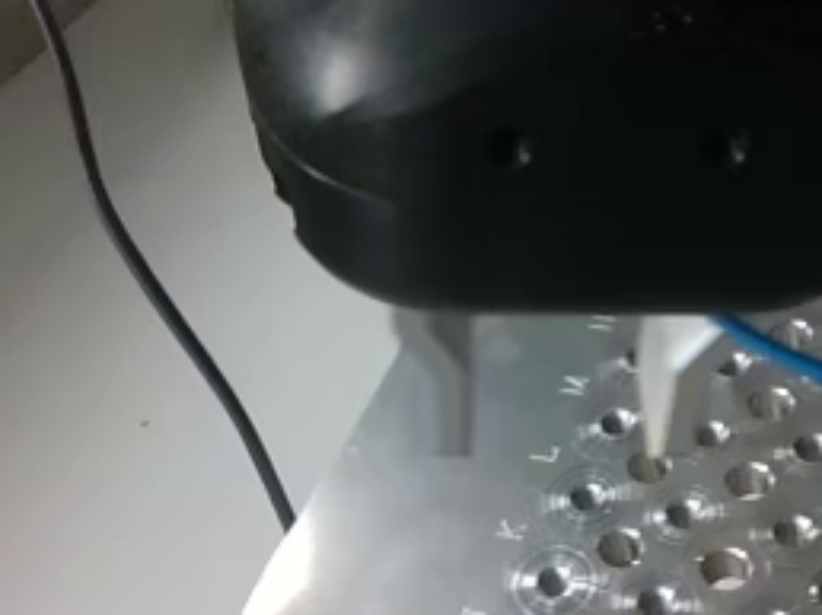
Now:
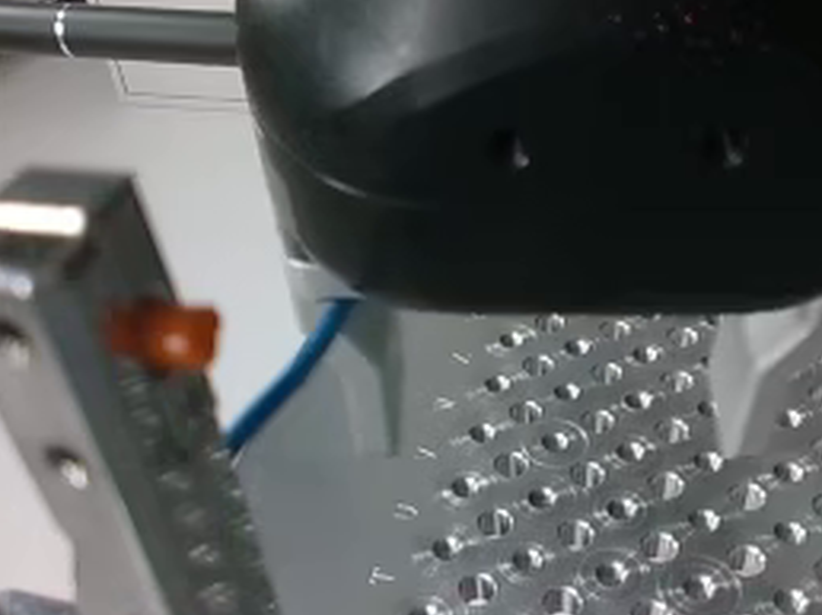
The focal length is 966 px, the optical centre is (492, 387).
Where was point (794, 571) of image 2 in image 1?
out of view
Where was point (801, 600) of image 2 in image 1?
out of view
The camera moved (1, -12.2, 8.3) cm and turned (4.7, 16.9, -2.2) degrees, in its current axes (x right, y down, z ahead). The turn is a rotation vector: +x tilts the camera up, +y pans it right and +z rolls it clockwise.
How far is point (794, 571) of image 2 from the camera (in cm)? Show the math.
Match in image 1: out of view, so can't triangulate
Depth ≈ 22.5 cm
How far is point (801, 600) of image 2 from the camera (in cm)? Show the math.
Match in image 1: out of view, so can't triangulate
Depth ≈ 22.0 cm
